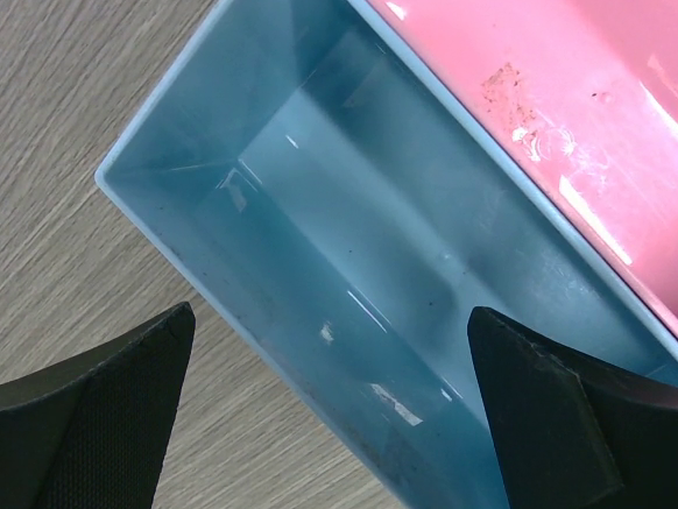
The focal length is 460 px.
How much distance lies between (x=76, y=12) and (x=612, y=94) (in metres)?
0.199

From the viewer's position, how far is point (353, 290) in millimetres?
178

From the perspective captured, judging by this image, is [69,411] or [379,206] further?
[379,206]

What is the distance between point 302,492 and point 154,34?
0.203 meters

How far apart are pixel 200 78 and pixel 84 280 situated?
140 mm

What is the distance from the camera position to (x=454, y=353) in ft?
0.574

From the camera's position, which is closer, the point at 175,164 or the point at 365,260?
the point at 175,164

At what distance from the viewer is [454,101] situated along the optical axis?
0.088 m

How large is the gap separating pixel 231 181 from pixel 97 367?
9.4 cm

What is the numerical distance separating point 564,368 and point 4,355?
25.7 centimetres

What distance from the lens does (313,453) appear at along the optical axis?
202 millimetres

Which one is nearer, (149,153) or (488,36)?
(149,153)

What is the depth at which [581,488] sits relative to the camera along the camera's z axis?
8.3 cm

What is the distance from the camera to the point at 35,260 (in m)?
0.212

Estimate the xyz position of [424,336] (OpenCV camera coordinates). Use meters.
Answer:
(0.033, 0.031, 0.176)

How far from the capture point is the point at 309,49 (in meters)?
0.144

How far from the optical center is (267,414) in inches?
7.98

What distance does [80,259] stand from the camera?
0.206 m

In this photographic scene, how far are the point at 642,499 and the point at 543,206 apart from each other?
5.2 centimetres

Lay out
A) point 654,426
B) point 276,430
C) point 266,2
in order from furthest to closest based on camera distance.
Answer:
point 276,430 → point 266,2 → point 654,426

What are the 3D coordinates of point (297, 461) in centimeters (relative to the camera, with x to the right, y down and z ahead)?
(-1.9, 9.3, 20.5)

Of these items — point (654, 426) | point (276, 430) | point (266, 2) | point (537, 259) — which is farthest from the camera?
point (276, 430)

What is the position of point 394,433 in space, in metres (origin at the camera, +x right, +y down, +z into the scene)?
(0.016, 0.052, 0.132)
